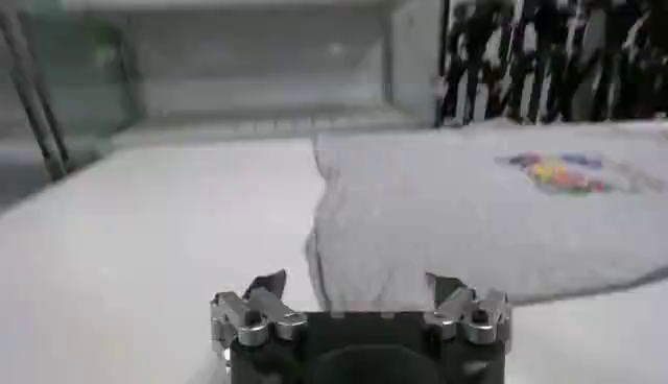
Nearer to camera: the point at (142, 58), or the point at (595, 290)?
a) the point at (595, 290)
b) the point at (142, 58)
a
Range to the point at (215, 77)?
a) 85.8 in
b) 16.4 in
c) 28.5 in
d) 49.4 in
d
From where this photo was taken, how far away is the point at (635, 44)?
a) 92.3 in
b) 45.8 in
b
